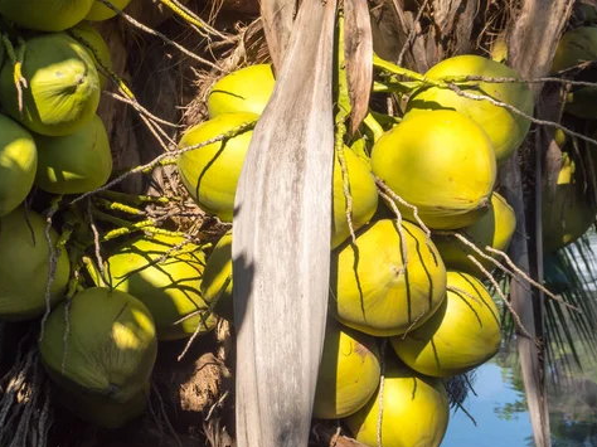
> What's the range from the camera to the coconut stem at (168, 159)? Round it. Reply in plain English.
Somewhere near 2.2 metres.
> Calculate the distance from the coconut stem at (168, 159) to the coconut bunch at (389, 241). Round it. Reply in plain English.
They're about 0.4 metres apart.
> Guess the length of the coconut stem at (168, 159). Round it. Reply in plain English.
Maybe 0.3 metres.
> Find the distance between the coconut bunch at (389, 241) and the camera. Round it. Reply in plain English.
I'd estimate 2.0 metres.
